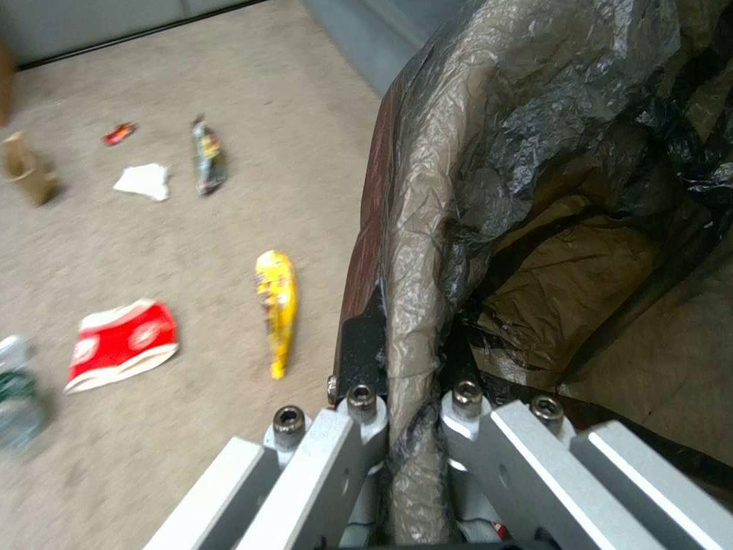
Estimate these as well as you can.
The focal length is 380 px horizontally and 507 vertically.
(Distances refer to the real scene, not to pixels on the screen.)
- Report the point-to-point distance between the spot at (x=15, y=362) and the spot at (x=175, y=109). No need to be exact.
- About 0.54 m apart.
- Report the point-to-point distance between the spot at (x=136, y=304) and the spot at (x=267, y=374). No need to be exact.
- About 0.23 m apart.
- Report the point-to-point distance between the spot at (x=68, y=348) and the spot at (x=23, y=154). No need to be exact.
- About 0.40 m apart.
